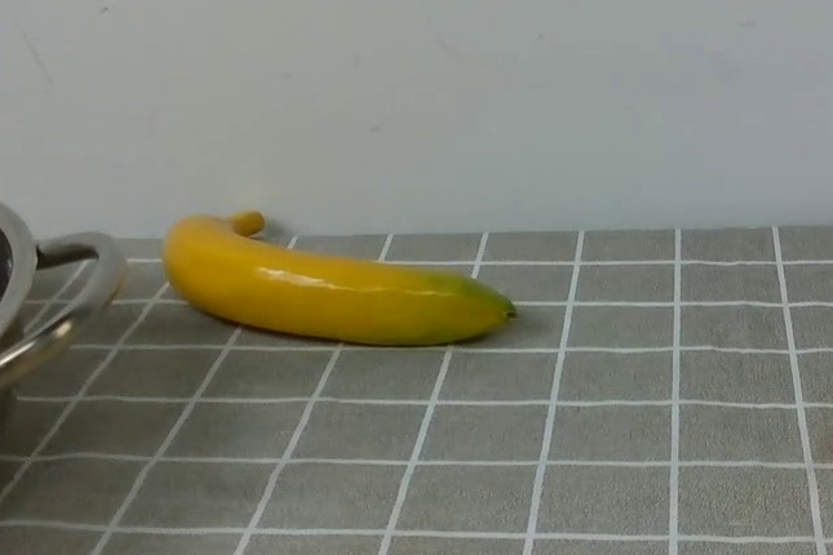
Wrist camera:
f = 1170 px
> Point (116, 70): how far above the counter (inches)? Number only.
3.6
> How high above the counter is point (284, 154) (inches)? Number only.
1.8
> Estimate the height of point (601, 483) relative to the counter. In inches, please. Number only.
0.0
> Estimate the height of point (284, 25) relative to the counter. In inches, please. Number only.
4.3
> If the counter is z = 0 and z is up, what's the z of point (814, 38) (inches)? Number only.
3.7
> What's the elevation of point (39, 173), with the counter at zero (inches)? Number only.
1.5
